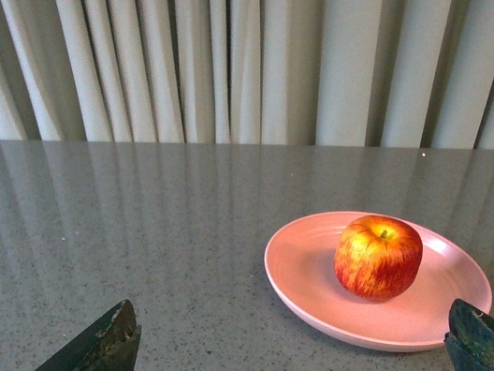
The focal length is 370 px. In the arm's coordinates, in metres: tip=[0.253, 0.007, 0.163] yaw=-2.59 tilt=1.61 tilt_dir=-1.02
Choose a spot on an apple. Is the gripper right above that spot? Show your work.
Apple: pixel (379, 258)
Spot straight below the gripper: below the picture
Gap right in the picture ≈ 0.095 m
Gap up in the picture ≈ 0.167 m
Picture right, in the arm's axes = (cos(yaw), sin(yaw)) = (cos(-2.59), sin(-2.59)) = (-0.852, -0.524)
Picture up, in the arm's axes = (-sin(yaw), cos(yaw)) = (0.524, -0.852)
Move = gap right × picture right + gap up × picture up = 0.095 × (-0.852, -0.524) + 0.167 × (0.524, -0.852) = (0.007, -0.192) m
Target = tip + move = (0.253, 0.007) + (0.007, -0.192) = (0.260, -0.185) m
Distance to move = √(0.007² + (-0.192)²) = 0.192 m
Lined up (within 0.02 m)? 0.192 ≥ 0.02, so no
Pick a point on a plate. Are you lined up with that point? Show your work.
Plate: pixel (309, 288)
Spot straight below the gripper: below the picture
Gap right in the picture ≈ 0.049 m
Gap up in the picture ≈ 0.199 m
Picture right, in the arm's axes = (cos(yaw), sin(yaw)) = (cos(-2.59), sin(-2.59)) = (-0.852, -0.524)
Picture up, in the arm's axes = (-sin(yaw), cos(yaw)) = (0.524, -0.852)
Move = gap right × picture right + gap up × picture up = 0.049 × (-0.852, -0.524) + 0.199 × (0.524, -0.852) = (0.063, -0.195) m
Target = tip + move = (0.253, 0.007) + (0.063, -0.195) = (0.316, -0.188) m
Distance to move = √(0.063² + (-0.195)²) = 0.205 m
Lined up (within 0.02 m)? 0.205 ≥ 0.02, so no
